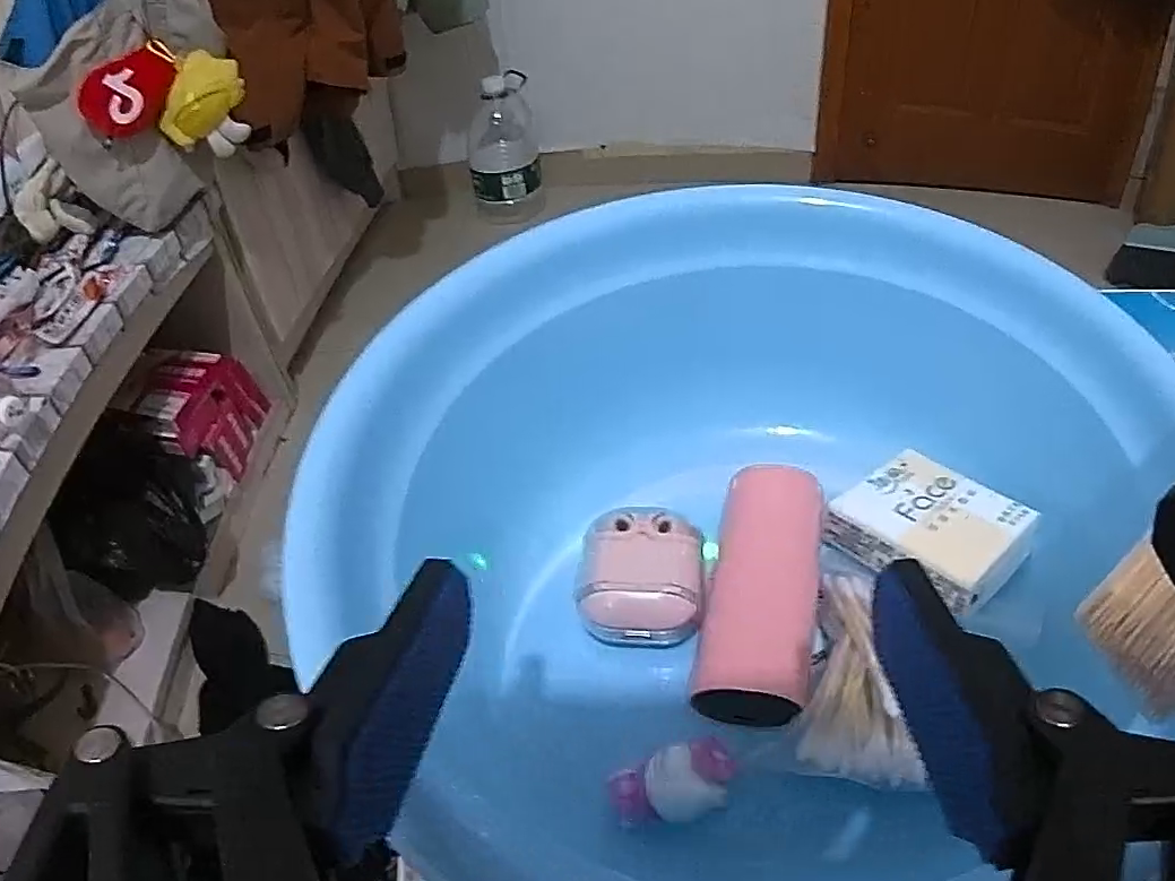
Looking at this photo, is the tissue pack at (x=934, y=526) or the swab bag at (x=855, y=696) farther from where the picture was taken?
the tissue pack

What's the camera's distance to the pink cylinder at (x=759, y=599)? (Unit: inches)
~8.0 inches

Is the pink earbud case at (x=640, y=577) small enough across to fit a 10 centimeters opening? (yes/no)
yes

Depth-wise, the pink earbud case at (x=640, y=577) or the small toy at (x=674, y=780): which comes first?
the small toy

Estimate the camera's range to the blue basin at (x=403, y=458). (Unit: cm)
~18.6 centimeters

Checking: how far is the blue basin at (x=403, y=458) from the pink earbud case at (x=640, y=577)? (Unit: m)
~0.081 meters

